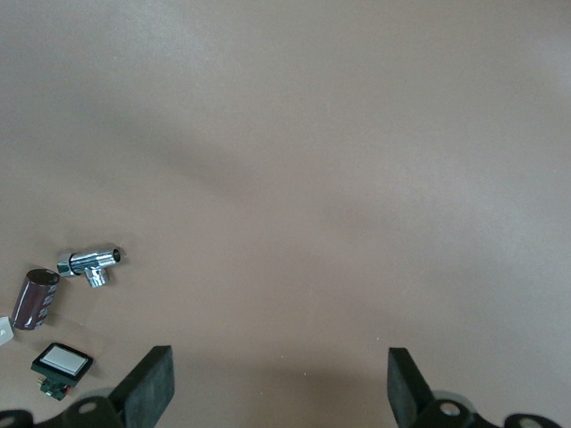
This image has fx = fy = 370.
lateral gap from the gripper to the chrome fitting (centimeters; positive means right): -20.5
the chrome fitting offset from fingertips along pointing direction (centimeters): 21.0
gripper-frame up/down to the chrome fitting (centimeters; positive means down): -1.0
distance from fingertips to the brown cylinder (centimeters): 33.5
